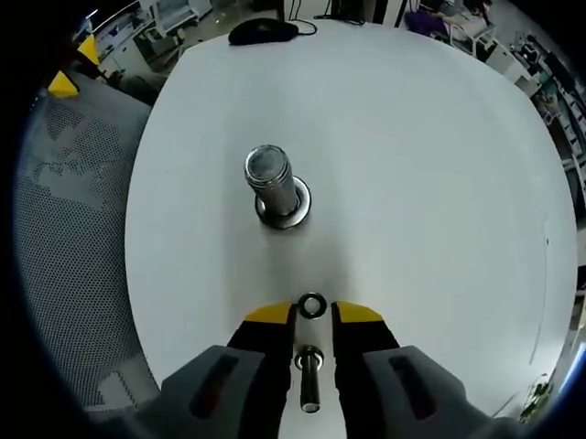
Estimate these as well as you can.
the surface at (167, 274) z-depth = 13 centimetres
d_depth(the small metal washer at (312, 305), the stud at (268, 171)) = 5 centimetres
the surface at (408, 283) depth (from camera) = 12 centimetres
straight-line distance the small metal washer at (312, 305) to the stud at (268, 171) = 9 centimetres
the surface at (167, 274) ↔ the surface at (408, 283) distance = 20 centimetres
